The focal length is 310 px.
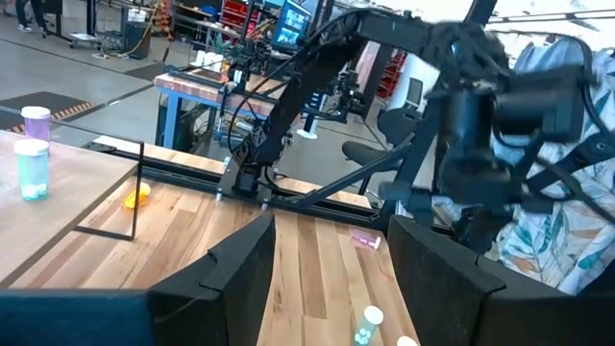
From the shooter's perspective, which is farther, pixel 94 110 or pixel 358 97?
pixel 94 110

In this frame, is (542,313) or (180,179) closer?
(542,313)

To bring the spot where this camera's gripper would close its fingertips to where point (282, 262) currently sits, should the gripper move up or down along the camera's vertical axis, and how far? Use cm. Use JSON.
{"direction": "down", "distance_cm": 14.4}

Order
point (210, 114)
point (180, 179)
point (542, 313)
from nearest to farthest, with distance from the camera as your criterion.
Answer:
point (542, 313) → point (180, 179) → point (210, 114)

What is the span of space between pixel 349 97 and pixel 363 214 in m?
1.014

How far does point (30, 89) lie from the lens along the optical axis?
110.17 inches

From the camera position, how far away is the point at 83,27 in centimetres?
448.4

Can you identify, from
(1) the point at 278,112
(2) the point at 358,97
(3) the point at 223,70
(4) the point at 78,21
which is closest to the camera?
(1) the point at 278,112

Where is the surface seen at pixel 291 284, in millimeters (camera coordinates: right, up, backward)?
(-31, -189, -537)

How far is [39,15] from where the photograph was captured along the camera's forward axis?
4.125 m

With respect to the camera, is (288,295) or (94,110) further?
(94,110)

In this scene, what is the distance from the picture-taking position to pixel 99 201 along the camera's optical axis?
1.223 ft

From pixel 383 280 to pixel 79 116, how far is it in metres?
3.036

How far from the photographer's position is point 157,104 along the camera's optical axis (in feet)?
11.500

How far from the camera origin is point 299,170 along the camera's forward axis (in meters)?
2.827

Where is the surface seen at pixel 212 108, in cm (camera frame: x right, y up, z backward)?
(-84.1, 58.6, -270.7)

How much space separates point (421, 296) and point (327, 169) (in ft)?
9.728

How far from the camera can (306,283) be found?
0.551m

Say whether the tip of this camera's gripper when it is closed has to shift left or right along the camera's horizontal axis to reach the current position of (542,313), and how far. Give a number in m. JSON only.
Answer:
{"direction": "right", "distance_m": 0.026}

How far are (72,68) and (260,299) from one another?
4.730 metres

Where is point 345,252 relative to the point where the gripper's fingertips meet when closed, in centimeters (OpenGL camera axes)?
(6.7, -14.6, -56.0)

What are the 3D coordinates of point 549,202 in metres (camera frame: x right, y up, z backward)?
(0.229, -0.026, -0.294)

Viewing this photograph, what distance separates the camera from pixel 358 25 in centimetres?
49.5

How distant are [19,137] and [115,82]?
12.909 feet

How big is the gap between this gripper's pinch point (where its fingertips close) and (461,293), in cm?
4.9

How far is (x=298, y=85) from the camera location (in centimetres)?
59.8

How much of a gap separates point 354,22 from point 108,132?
2.728 m
